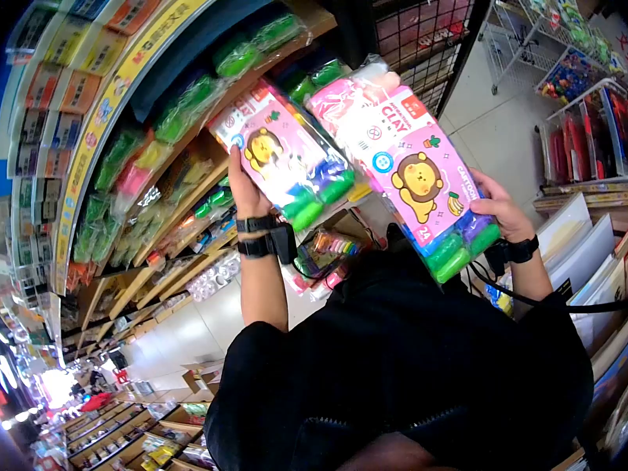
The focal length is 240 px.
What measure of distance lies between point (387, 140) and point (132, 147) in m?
0.362

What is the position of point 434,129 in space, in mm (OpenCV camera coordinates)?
(156, -137, 265)

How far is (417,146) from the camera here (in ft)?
0.887

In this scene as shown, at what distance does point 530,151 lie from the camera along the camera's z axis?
110.5 centimetres

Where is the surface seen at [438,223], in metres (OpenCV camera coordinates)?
(0.161, -0.016, 0.284)

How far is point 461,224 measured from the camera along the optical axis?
283 millimetres

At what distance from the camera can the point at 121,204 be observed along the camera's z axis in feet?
1.139

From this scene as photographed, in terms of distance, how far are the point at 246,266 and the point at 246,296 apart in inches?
2.09

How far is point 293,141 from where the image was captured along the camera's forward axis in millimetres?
338

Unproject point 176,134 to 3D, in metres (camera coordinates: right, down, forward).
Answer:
(-0.205, -0.147, 0.294)

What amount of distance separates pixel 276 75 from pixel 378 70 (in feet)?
0.770

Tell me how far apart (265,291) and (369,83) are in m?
0.358

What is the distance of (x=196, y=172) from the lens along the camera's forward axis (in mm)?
482

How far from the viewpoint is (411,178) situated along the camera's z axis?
0.911 feet

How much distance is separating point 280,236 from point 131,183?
287 millimetres

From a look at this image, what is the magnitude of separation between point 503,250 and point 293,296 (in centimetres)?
75.6

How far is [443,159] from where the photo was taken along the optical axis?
268 mm

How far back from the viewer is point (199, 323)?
7.213ft
